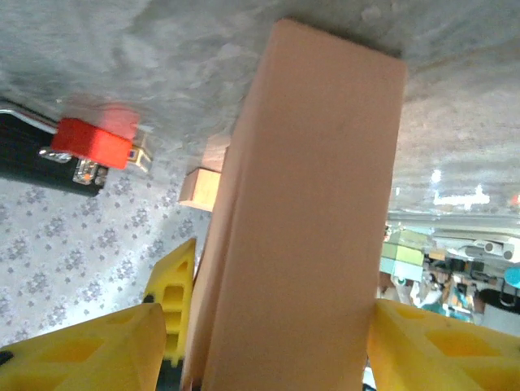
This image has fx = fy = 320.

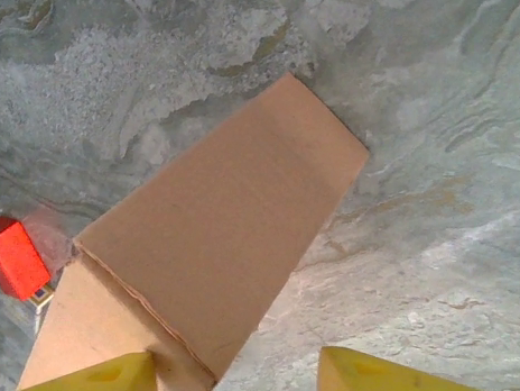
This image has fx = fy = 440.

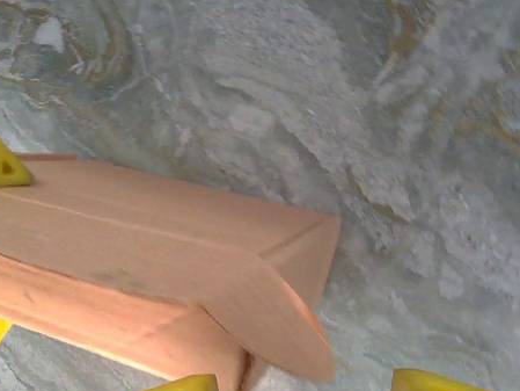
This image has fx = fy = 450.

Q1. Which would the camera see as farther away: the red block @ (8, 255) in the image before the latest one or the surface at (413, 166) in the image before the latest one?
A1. The red block @ (8, 255) in the image before the latest one.

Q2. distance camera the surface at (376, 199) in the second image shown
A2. Approx. 167 mm.

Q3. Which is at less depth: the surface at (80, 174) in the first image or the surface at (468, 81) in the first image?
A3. The surface at (468, 81) in the first image.

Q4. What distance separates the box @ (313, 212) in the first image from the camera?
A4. Approx. 82 mm.

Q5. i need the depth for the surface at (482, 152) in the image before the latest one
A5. Approx. 139 mm.

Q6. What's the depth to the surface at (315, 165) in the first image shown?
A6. Approx. 83 mm.

